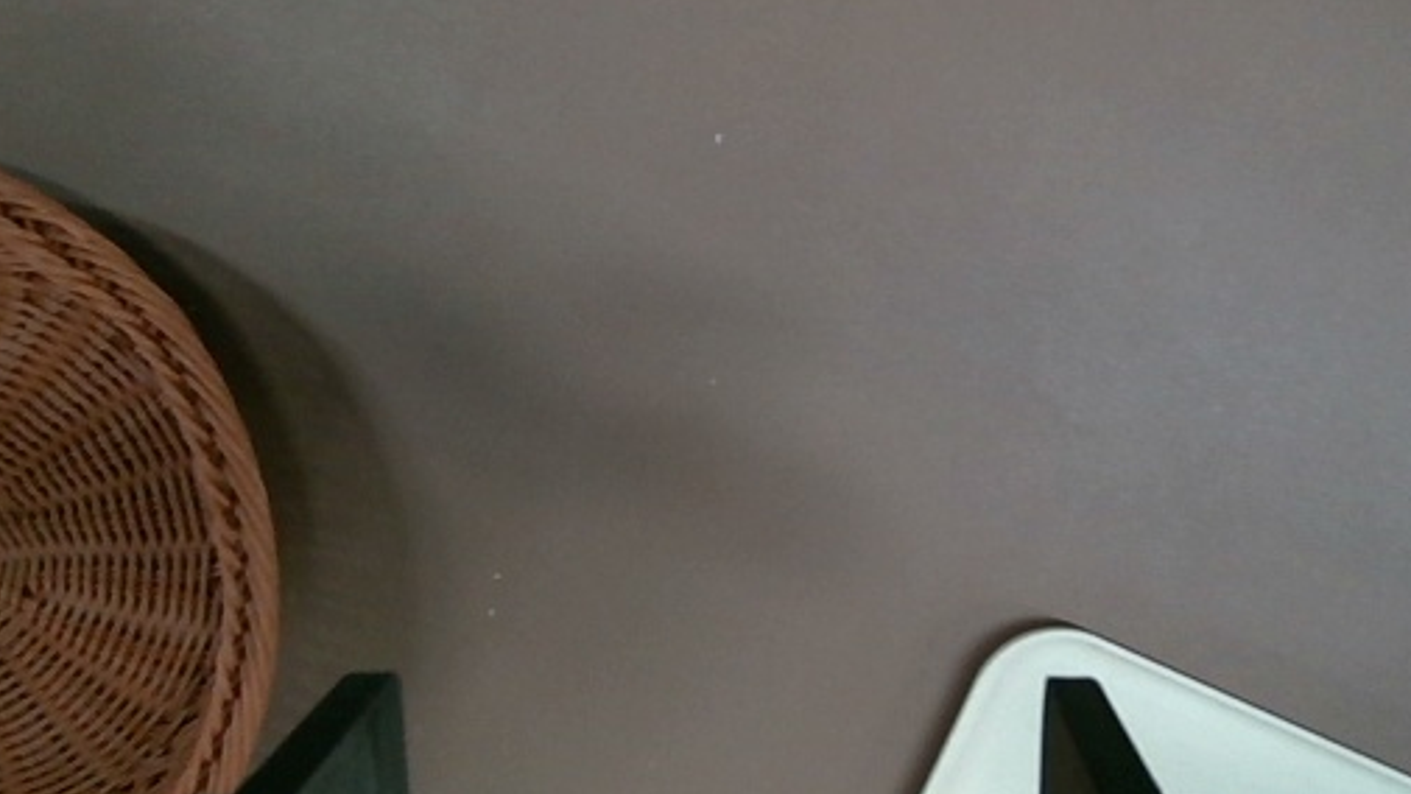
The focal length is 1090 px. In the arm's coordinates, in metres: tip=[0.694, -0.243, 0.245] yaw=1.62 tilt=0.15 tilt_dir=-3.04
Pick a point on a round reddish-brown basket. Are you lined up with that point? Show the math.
Round reddish-brown basket: at (93, 546)
Spot straight below the gripper: (782, 471)
Gap right in the image ≈ -0.249 m
Gap up in the image ≈ -0.022 m
Image right, in the arm's axes = (cos(yaw), sin(yaw)) = (cos(1.62), sin(1.62)) = (-0.049, 0.999)
Image up, in the arm's axes = (-sin(yaw), cos(yaw)) = (-0.999, -0.049)
Move = gap right · image right + gap up · image up = -0.249 · (-0.049, 0.999) + (-0.022) · (-0.999, -0.049) = (0.034, -0.248) m
Target = tip + move = (0.694, -0.243) + (0.034, -0.248) = (0.728, -0.491) m
Length of the move = √(0.034² + (-0.248)²) = 0.250 m
Lined up (within 0.02 m)? 0.250 ≥ 0.02, so no
